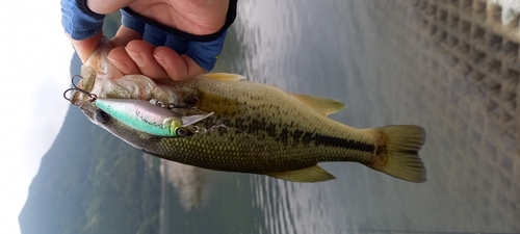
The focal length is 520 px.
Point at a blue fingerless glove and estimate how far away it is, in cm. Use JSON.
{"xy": [179, 39], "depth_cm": 43.0}
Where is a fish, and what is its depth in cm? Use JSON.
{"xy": [247, 126], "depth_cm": 46.3}
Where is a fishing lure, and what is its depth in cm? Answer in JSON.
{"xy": [143, 114], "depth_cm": 37.7}
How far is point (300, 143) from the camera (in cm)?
48.1
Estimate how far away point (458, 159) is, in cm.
67.2
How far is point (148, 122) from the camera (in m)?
0.37
